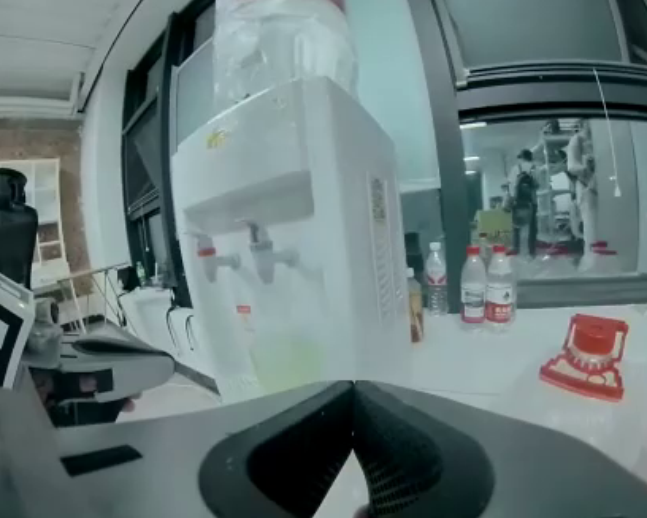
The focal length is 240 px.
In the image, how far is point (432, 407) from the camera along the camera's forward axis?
7.3 centimetres

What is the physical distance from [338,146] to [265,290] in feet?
0.700

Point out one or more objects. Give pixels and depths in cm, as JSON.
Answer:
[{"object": "dispenser", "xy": [297, 216], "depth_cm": 28.4}]

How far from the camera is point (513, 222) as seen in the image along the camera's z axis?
0.671 m

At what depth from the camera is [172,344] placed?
1190 mm

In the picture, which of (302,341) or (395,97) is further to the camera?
(395,97)

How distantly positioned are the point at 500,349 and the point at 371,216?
0.443 meters

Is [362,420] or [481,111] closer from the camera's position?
[362,420]

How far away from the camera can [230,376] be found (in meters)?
0.397

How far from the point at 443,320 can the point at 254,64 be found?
745 millimetres

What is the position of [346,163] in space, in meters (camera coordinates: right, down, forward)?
(0.023, -0.100, 0.241)

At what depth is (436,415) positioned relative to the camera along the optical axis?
0.067 metres

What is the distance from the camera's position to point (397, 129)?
2.486 feet

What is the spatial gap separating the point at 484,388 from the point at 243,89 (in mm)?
632

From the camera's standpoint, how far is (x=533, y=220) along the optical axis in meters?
0.631

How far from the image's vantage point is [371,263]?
0.295 metres

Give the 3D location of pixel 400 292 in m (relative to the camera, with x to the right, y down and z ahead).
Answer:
(0.140, 0.061, 0.419)
